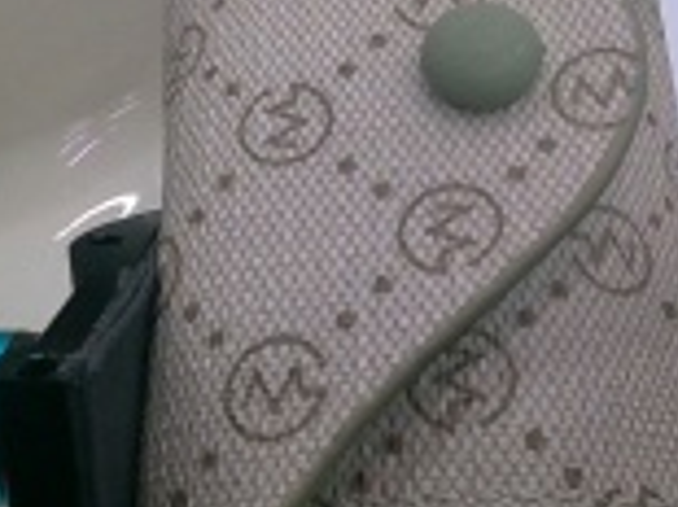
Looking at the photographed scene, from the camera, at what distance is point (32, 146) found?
232 millimetres

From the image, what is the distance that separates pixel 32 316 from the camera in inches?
8.39

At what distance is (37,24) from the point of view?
21.2 centimetres

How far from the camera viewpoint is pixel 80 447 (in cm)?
6.9

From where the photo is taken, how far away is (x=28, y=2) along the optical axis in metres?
0.199

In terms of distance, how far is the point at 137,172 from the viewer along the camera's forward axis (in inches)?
9.71

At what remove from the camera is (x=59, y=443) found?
0.069 metres

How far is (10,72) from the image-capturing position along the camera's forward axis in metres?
0.214
